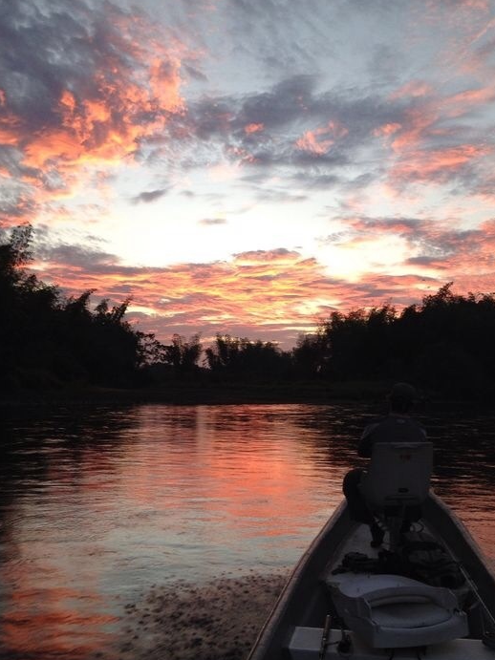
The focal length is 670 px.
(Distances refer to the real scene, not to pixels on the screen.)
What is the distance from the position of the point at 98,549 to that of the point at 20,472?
798cm

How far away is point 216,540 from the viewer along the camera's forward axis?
9.93 m

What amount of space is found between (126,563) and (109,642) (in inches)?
102

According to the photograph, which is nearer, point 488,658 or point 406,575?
point 488,658

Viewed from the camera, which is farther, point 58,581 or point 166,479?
point 166,479

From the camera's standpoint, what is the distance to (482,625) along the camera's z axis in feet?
16.1

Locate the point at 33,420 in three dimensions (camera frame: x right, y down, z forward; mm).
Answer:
(-11070, 4727, 34703)

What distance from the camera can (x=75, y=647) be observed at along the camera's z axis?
5993 mm

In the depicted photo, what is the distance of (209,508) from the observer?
12.4 meters

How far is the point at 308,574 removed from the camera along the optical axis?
17.6 ft

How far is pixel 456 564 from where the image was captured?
18.2ft

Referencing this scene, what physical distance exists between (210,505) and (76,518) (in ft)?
8.50

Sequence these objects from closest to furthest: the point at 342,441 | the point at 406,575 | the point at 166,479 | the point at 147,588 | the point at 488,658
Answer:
1. the point at 488,658
2. the point at 406,575
3. the point at 147,588
4. the point at 166,479
5. the point at 342,441

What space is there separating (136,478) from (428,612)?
12440mm

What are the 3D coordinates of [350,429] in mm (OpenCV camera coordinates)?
(5025, 4878, 32592)

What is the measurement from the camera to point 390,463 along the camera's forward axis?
5.92 metres

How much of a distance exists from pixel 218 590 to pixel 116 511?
4.85 meters

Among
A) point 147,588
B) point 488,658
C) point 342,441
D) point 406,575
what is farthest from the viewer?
point 342,441

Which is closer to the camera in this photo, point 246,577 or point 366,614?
point 366,614

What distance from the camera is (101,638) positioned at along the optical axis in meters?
6.17

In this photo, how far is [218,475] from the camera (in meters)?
16.8

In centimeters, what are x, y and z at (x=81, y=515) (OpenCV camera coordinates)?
(-287, 322, 1156)

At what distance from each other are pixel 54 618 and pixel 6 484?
8.51 m
